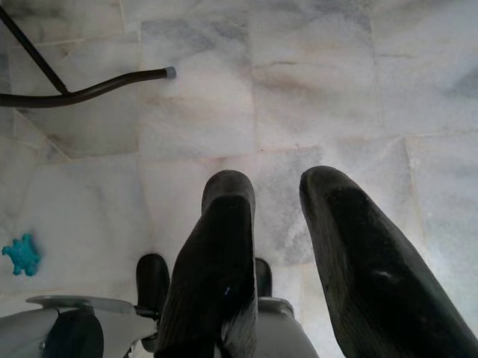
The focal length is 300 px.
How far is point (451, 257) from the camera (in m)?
0.610
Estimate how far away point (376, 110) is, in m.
0.660
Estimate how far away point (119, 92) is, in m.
0.711
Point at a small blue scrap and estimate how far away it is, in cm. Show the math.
Pixel: (22, 255)
Opposite edges: (15, 239), (32, 276)
Apparent size = sqrt((32 - 15)**2 + (276 - 239)**2) = 41 px
Real size ~ 9.0 cm
Distance from the camera = focal length * real size / apparent size = 300 * 9.0 / 41 = 65.9 cm
